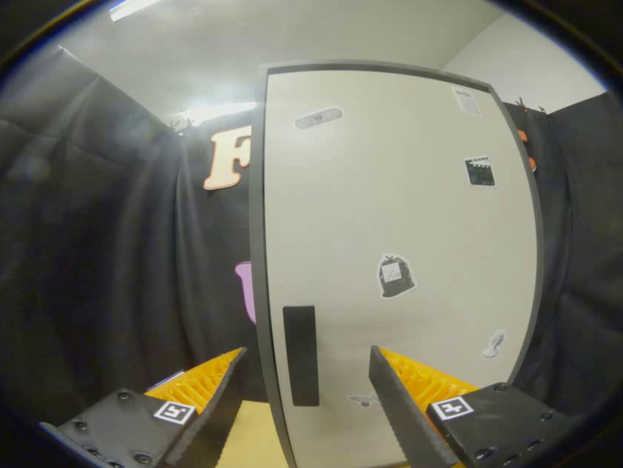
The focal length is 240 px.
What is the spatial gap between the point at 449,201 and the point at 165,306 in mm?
922

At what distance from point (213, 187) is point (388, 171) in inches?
30.00

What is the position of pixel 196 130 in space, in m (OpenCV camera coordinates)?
(-0.509, -0.544, 0.916)

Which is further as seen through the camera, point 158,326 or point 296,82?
point 158,326

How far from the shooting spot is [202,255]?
0.826 meters

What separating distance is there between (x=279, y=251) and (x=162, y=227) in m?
0.778

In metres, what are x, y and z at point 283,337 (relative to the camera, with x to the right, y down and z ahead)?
(-0.029, 0.124, 0.232)

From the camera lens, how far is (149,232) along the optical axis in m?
0.759

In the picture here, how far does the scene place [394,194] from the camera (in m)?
0.245

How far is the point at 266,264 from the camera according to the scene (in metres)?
0.243

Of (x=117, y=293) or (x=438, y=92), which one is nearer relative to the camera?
(x=438, y=92)

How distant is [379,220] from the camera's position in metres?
0.243

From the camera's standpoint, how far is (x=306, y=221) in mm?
247

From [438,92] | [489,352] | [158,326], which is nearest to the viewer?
[489,352]

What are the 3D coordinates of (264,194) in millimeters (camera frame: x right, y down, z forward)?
(-50, -49, 253)

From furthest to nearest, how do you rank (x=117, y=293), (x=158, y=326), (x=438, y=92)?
(x=158, y=326) → (x=117, y=293) → (x=438, y=92)

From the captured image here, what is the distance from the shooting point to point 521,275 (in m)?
0.221

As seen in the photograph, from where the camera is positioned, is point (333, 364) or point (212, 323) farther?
point (212, 323)

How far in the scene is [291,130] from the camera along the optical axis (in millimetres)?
261

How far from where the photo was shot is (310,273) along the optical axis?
0.240m

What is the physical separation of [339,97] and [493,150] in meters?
0.218

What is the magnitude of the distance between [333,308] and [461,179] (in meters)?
0.224

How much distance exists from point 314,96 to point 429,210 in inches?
8.40
